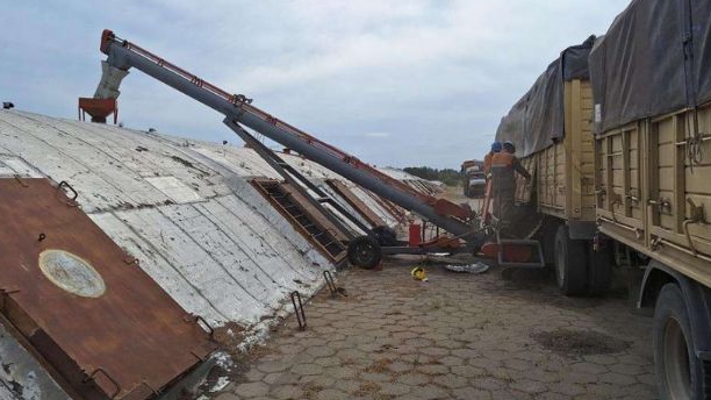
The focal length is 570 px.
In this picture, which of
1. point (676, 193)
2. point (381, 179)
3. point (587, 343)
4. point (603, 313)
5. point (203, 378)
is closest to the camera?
point (676, 193)

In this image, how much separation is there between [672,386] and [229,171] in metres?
8.99

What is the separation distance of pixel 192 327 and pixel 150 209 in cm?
249

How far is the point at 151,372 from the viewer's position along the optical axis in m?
4.31

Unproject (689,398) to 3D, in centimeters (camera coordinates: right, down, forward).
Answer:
(227, 135, 380)

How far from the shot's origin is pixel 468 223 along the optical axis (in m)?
11.7

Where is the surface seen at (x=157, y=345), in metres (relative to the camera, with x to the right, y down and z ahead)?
(-1.61, 1.18, 4.66)

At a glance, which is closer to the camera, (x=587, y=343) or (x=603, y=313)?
(x=587, y=343)

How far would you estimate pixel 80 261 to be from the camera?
491 cm

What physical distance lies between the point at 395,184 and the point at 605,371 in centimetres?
691

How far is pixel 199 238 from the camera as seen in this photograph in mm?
7449

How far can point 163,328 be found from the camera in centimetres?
493

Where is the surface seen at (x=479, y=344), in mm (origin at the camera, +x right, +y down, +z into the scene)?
(1332, 1556, 6075)

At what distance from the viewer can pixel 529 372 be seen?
5243mm

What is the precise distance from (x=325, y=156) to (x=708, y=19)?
9108mm

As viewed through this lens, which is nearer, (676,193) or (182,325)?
(676,193)

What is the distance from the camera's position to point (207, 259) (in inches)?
279

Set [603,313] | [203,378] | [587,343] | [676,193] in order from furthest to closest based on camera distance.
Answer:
1. [603,313]
2. [587,343]
3. [203,378]
4. [676,193]

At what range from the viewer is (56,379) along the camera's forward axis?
3829mm

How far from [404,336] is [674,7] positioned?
14.0ft

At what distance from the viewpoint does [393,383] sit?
504 cm

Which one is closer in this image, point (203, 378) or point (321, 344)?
point (203, 378)

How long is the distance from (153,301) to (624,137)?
4.34 meters
